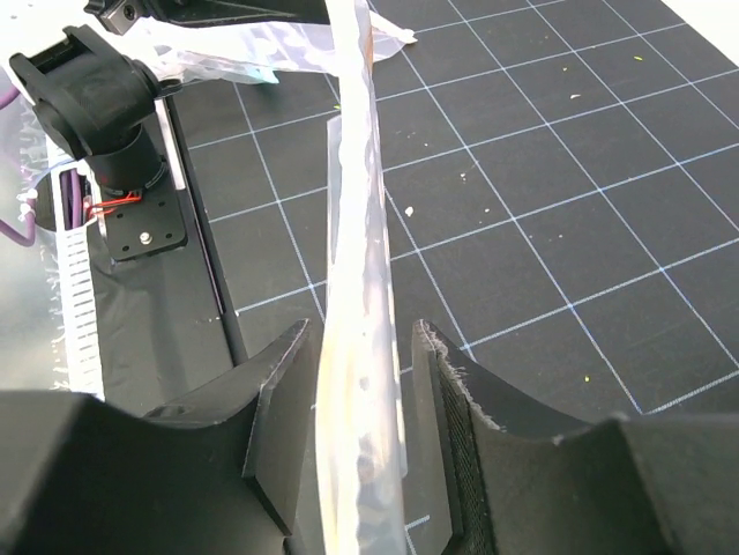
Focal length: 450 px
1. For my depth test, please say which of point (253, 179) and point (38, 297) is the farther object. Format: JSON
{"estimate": "point (253, 179)"}
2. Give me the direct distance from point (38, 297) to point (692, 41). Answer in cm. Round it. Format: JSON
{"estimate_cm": 83}
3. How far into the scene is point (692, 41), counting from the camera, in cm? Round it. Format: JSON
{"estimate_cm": 61}
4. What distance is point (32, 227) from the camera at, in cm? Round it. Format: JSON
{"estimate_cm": 43}
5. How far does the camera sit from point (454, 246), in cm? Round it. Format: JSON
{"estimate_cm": 44}
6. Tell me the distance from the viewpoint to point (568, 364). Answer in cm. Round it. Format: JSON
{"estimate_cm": 39}
